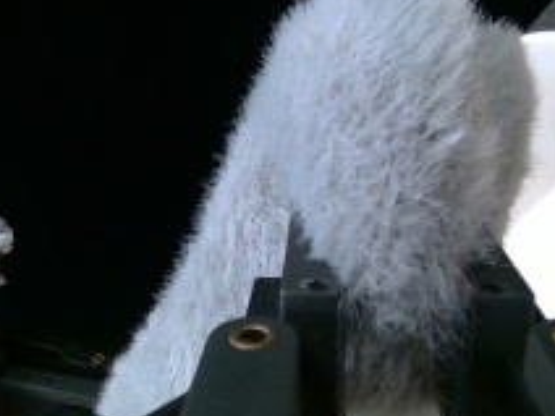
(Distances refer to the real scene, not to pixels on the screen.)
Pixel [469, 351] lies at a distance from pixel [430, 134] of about 3.2 cm.
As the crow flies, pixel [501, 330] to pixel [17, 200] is 90.2 cm.
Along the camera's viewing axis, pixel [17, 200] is 87.6 cm out.
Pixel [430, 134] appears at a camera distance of 8.5 cm.
